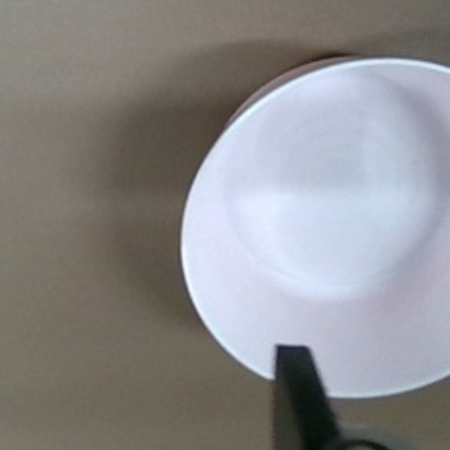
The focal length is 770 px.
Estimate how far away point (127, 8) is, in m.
0.26
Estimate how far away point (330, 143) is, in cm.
27.8
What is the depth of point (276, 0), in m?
0.26
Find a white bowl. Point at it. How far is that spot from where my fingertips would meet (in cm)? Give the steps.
Where the fingertips would meet: at (122, 408), depth ≈ 16.4 cm
White bowl: at (373, 217), depth ≈ 28.8 cm
Forward = object depth − fingertip depth = 28.8 − 16.4 = 12.4 cm
Right of the fingertips ≈ 8.6 cm
Down from the fingertips ≈ -2.5 cm
Distance = √(forward² + right² + down²) = √(12.4² + 8.6² + (-2.5)²) = 15.3 cm
